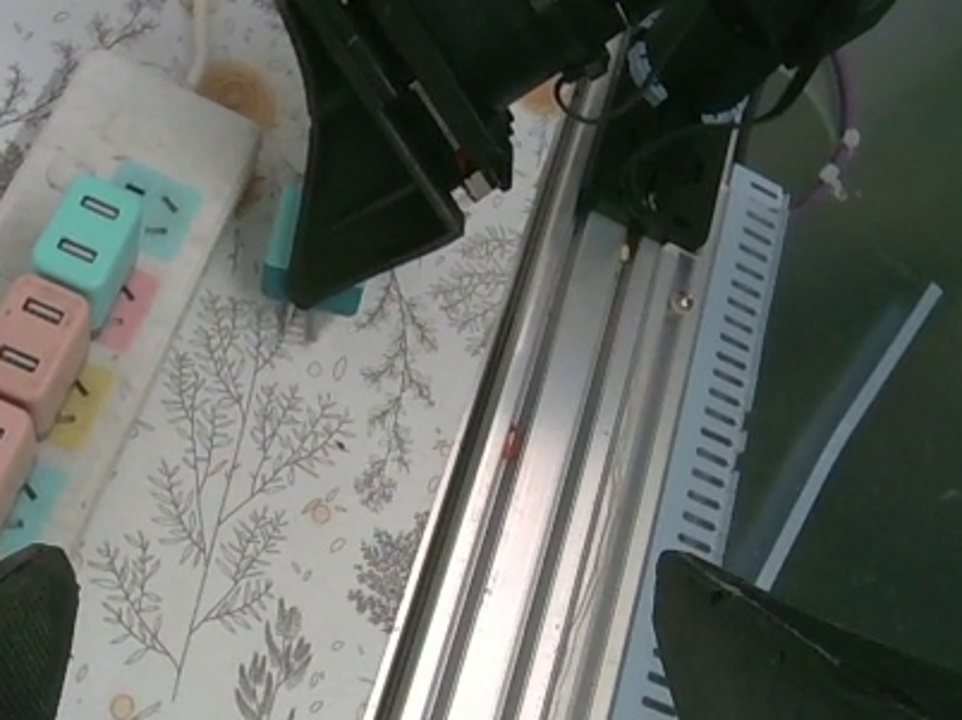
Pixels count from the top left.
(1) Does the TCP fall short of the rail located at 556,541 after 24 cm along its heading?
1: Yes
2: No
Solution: 2
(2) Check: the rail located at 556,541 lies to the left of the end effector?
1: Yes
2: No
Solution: 2
